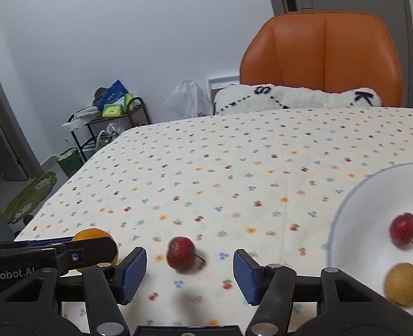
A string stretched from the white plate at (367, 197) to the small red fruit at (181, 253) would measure 14.8 centimetres.
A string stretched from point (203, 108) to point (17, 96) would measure 198.1 centimetres.
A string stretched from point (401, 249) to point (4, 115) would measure 287.8 centimetres.
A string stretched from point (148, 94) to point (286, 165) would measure 173.9 centimetres.
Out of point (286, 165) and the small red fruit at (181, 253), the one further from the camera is point (286, 165).
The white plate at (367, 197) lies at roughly 17.1 centimetres from the camera.
